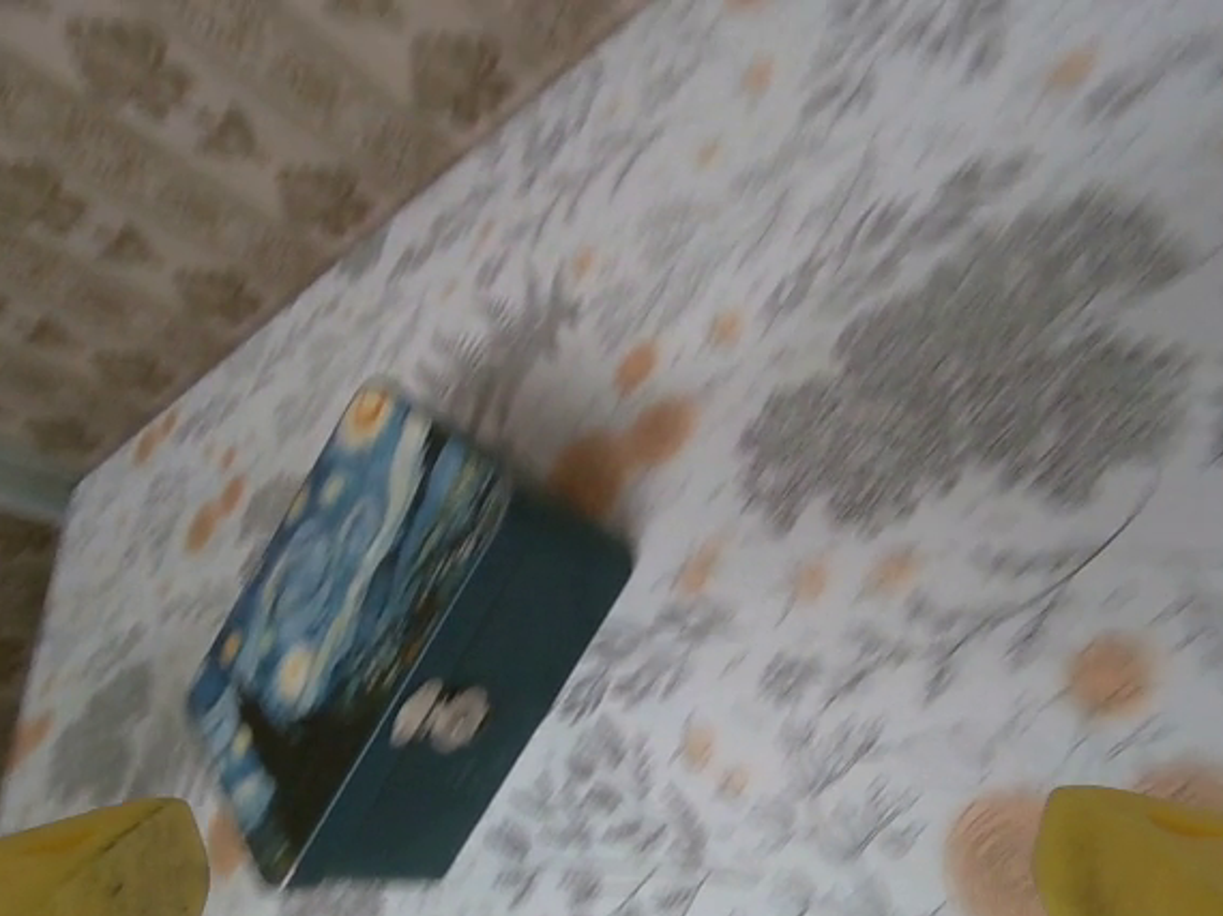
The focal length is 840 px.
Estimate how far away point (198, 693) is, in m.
0.370
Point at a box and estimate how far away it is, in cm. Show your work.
Position in the image: (423, 601)
Opposite edges: (259, 870), (503, 466)
Span in pixels = √((503 − 259)² + (870 − 466)²) = 472 px
Real span ≈ 17.2 cm
Distance = focal length × real span ÷ span in pixels = 840 × 17.2 ÷ 472 = 30.6 cm
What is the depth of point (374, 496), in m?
0.330
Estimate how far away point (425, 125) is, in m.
0.550
